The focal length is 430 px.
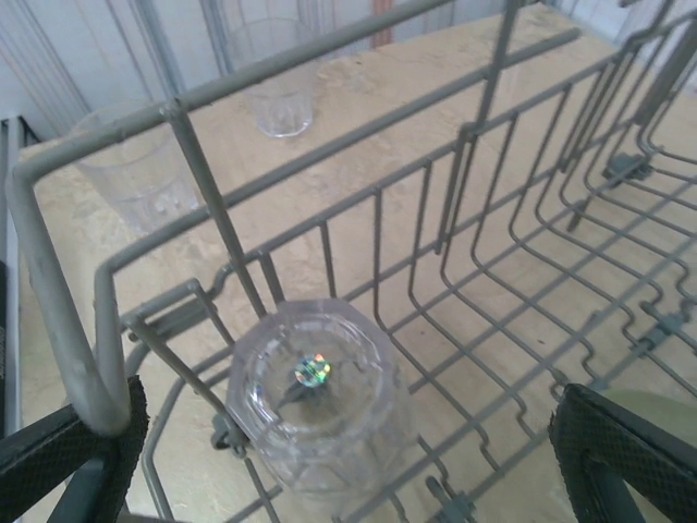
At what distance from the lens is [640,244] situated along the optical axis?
1.150 ft

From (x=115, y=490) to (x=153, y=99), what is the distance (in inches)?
22.34

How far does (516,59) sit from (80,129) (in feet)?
1.09

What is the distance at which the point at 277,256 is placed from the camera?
367mm

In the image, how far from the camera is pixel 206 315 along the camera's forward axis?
0.18 meters

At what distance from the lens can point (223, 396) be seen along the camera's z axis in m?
0.30

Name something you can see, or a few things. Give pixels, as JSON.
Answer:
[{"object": "upturned clear cup", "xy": [317, 398]}]

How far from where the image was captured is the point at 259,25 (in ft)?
1.75

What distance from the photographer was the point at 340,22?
1.887ft

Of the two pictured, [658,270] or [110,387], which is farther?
[658,270]

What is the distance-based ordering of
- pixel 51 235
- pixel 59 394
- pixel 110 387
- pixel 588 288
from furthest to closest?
pixel 51 235 > pixel 588 288 > pixel 59 394 > pixel 110 387

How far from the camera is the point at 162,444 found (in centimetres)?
28.1

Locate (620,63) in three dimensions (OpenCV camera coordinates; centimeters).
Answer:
(15.3, -10.9, 23.7)

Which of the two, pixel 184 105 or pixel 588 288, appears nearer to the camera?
pixel 184 105

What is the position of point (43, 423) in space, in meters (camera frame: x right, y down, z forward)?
(-0.049, 0.027, 0.069)

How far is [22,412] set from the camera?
0.30m

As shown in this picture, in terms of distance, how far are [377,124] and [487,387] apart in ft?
0.71

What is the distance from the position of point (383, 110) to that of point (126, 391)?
45.0 centimetres
